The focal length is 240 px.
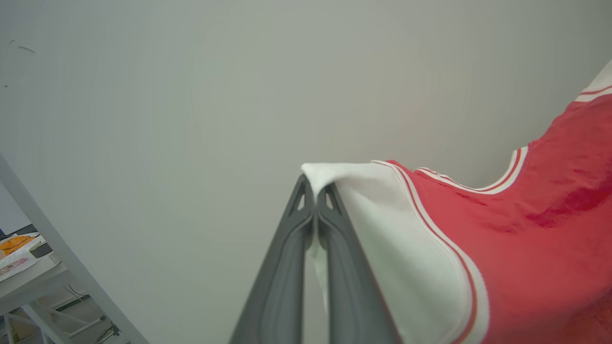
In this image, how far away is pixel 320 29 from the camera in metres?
0.34

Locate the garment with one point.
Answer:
[517, 248]

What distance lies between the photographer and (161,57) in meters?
0.34

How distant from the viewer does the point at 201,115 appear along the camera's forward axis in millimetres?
357

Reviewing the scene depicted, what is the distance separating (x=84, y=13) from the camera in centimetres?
32.0

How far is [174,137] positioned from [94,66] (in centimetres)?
15.5

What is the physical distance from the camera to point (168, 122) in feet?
1.16

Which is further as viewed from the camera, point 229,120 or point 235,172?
point 235,172

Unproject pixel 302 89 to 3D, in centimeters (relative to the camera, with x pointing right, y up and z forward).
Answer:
(-0.5, 11.7, 35.9)

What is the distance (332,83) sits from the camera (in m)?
0.36

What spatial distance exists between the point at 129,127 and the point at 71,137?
10.3cm

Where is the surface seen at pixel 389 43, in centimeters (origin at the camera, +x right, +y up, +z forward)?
(12.9, 18.7, 35.4)

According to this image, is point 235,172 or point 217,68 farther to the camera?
point 235,172

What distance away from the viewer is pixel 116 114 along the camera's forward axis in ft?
1.14

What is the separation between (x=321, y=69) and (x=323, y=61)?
1.1 cm

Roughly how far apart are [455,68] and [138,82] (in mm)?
494

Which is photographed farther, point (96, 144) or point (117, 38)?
point (96, 144)

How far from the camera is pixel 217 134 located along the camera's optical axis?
36.4cm
